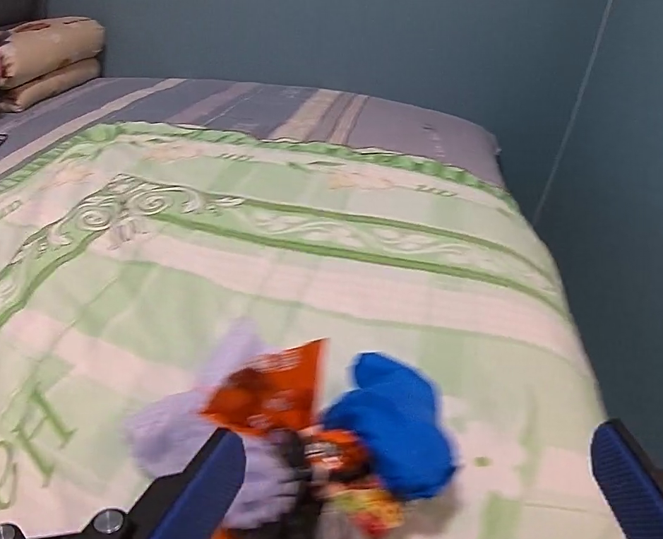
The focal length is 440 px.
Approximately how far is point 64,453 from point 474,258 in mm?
475

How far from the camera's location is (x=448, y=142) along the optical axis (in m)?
1.156

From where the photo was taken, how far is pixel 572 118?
1.433m

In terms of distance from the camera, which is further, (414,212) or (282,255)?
(414,212)

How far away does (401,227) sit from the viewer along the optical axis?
0.563 m

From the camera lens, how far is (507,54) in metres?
1.390

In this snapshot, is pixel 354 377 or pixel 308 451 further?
pixel 354 377

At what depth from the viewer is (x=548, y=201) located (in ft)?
5.129

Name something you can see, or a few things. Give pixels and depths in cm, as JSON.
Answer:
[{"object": "green-and-white quilt", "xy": [207, 265], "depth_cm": 47.5}, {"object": "orange snack wrapper", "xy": [268, 385], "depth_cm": 22.2}]

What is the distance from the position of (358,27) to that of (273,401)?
1597mm

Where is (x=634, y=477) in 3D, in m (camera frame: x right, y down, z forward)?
(0.067, 0.047, 0.072)

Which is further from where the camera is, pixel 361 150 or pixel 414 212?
pixel 361 150

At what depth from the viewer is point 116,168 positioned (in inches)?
27.14

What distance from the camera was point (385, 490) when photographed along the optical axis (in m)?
0.221

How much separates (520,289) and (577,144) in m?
1.213

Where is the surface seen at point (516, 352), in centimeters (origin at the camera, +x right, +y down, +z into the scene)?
(17.2, 7.7, 37.4)

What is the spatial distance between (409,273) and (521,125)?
52.88 inches

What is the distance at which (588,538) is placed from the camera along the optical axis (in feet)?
0.712
